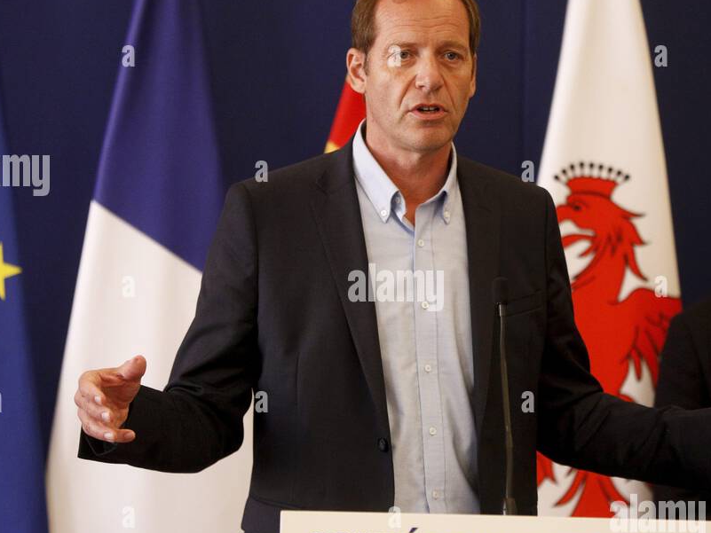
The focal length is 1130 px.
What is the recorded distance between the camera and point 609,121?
3391mm

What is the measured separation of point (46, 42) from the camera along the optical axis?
366 cm

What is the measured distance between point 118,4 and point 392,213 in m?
1.89

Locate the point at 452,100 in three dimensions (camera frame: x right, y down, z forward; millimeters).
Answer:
(180, -308, 2125)

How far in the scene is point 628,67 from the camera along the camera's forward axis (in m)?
3.43

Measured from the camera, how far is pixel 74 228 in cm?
362

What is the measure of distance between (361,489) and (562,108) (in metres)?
1.83

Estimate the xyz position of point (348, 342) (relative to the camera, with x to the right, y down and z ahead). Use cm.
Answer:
(-1, 13, 195)

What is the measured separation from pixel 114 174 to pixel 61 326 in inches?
22.6

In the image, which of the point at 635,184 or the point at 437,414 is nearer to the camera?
the point at 437,414

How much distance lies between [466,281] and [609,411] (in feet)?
1.19

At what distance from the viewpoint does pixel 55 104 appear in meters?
3.63

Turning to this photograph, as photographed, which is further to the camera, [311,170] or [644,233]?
[644,233]

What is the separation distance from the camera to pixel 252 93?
3673 millimetres

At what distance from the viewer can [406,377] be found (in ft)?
6.41

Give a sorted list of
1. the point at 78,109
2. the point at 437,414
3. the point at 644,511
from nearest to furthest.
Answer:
the point at 437,414 → the point at 644,511 → the point at 78,109

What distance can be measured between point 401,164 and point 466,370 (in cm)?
44

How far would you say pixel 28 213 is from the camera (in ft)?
11.8

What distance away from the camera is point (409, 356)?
197 cm

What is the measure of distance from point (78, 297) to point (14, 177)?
0.46 metres

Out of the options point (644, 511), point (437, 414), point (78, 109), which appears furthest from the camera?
point (78, 109)

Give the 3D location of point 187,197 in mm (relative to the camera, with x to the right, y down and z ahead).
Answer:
(-486, -199, 3327)

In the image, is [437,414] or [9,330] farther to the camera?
[9,330]
